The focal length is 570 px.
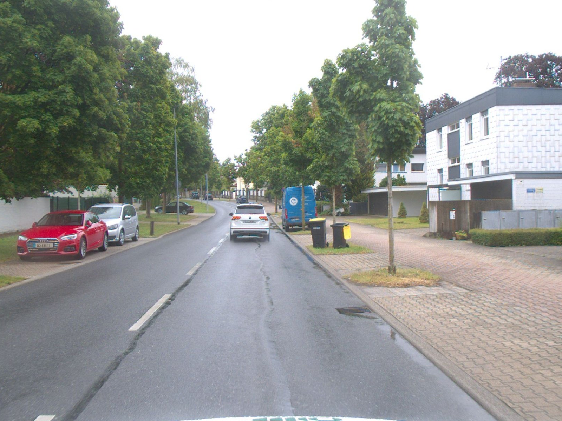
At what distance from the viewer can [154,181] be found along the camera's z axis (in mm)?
40061

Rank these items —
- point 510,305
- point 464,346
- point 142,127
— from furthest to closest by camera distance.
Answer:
point 142,127 > point 510,305 > point 464,346

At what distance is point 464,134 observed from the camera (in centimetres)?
3601

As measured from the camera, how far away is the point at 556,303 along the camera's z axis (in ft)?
27.7

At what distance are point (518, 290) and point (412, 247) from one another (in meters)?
9.40

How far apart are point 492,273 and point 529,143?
2194 centimetres

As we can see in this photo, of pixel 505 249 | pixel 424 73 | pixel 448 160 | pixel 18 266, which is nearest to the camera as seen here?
pixel 424 73

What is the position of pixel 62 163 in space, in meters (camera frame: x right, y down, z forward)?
(-7.58, -1.55, 19.51)

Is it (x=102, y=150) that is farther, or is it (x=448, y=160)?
(x=448, y=160)

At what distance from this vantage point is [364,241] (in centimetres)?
2309

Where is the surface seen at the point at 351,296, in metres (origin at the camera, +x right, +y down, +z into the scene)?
(1.23, 1.45, 10.02)

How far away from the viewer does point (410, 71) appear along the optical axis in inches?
461

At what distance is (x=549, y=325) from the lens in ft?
23.1

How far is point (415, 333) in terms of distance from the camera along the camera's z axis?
6.98m

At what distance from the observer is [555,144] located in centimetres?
3131

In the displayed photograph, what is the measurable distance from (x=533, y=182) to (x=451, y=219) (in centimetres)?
370

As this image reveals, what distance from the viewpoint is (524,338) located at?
6.50 metres

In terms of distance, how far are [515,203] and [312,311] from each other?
57.5ft

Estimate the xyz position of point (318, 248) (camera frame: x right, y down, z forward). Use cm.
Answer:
(134, 129, 2025)

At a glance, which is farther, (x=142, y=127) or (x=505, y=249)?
(x=142, y=127)

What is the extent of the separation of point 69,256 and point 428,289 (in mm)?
10658

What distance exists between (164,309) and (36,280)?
4937 millimetres

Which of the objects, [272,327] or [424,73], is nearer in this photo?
[272,327]
